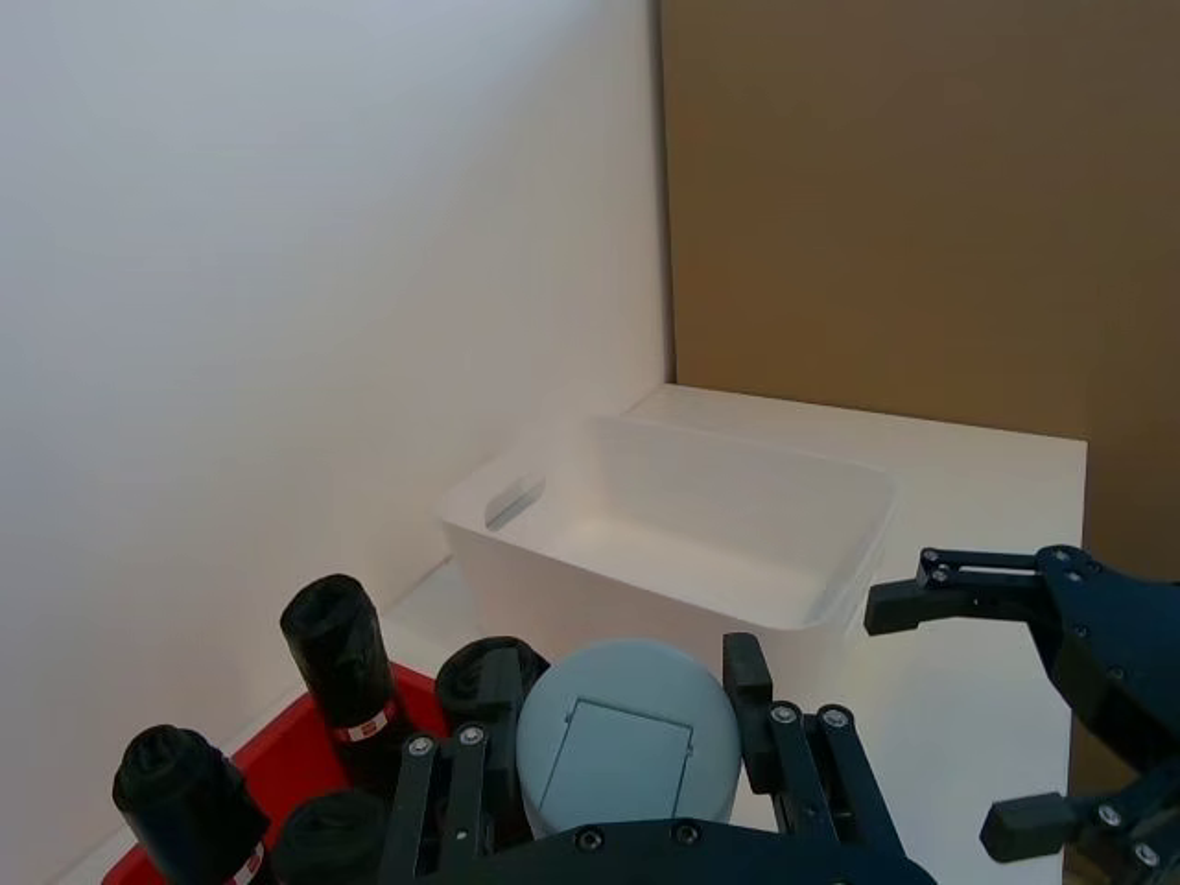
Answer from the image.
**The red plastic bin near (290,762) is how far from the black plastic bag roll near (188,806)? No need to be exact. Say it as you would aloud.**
Six inches.

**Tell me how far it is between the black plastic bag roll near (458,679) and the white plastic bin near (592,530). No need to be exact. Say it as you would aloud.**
Fifteen inches.

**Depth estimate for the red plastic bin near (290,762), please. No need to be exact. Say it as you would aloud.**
Seventeen inches.

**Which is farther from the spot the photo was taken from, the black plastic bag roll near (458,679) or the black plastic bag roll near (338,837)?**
The black plastic bag roll near (458,679).

